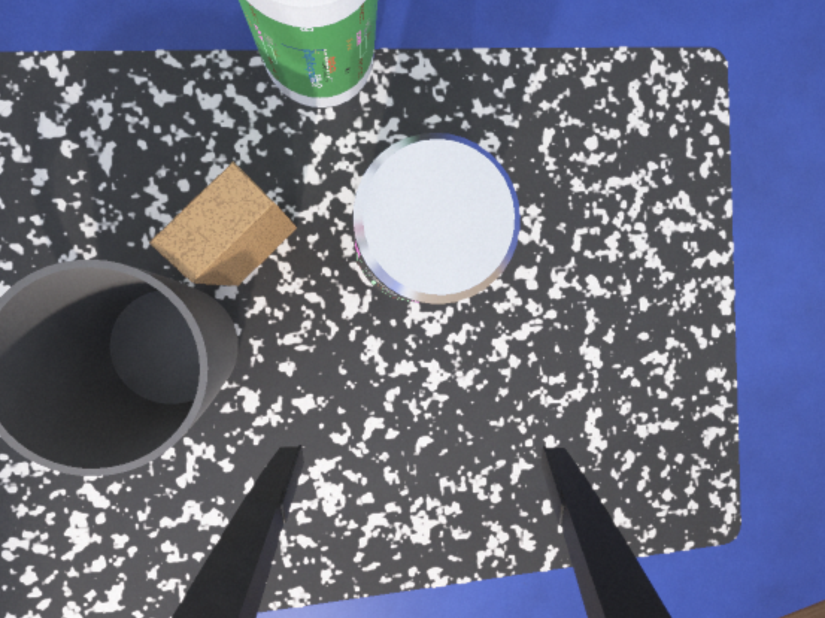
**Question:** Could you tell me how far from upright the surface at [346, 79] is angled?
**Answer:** About 0 degrees

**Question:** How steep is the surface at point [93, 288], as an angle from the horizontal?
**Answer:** About 85 degrees

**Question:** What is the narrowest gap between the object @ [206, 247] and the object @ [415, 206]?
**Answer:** About 4 centimeters

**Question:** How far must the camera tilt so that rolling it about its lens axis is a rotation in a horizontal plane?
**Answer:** About 7 degrees

